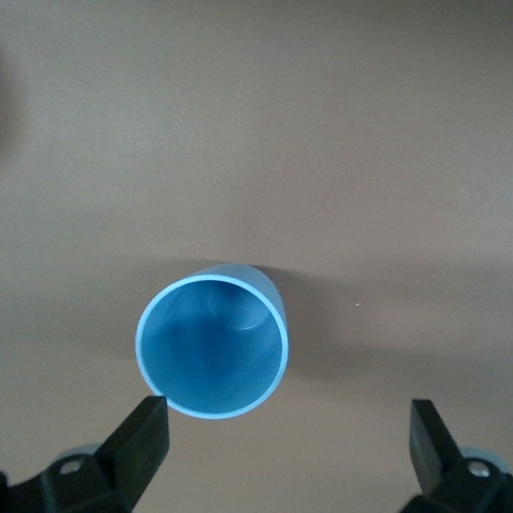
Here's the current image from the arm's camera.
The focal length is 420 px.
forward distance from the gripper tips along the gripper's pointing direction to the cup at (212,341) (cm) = 12.9
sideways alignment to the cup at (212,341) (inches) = 2.5 to the left
